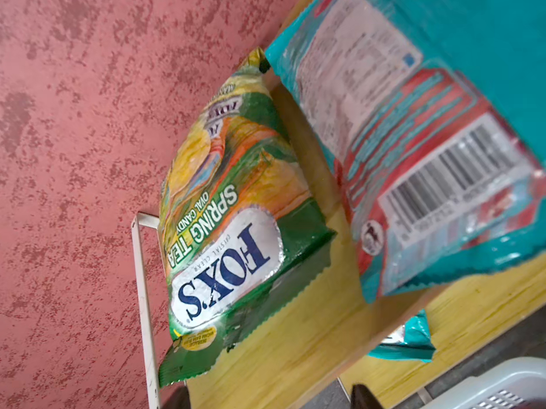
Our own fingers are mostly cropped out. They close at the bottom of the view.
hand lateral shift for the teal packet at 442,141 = 5.2 cm to the right
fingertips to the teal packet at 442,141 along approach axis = 2.5 cm
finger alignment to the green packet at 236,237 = 1.3 cm to the left, 1.8 cm up
